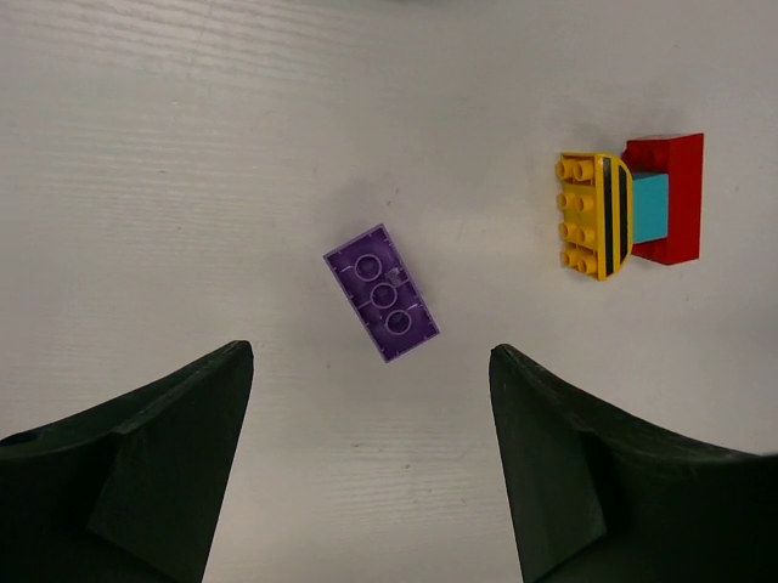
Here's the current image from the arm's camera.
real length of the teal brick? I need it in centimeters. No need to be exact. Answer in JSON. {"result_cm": 3}
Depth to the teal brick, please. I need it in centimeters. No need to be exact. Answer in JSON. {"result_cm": 23}
